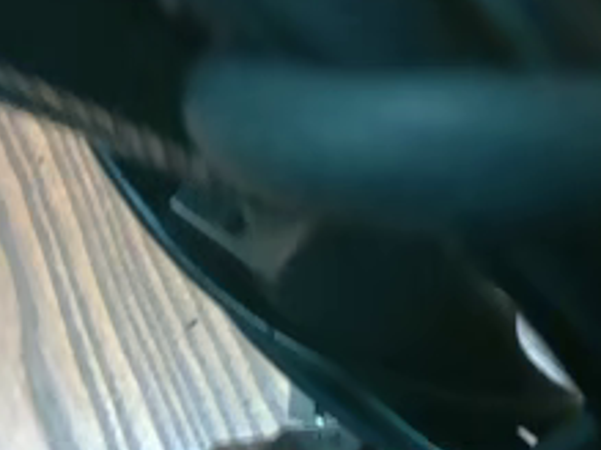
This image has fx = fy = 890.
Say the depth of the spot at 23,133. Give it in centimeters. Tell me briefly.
The spot at 23,133 has a depth from the camera of 43 cm.
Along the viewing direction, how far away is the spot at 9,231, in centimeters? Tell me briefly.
The spot at 9,231 has a depth from the camera of 40 cm.
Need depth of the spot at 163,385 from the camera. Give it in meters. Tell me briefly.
The camera sees the spot at 163,385 at a depth of 0.30 m.
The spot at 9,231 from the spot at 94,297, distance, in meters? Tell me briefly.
The distance separating the spot at 9,231 and the spot at 94,297 is roughly 0.08 m.
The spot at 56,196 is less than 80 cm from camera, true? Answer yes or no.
Yes
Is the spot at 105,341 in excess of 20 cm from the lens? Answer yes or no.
Yes
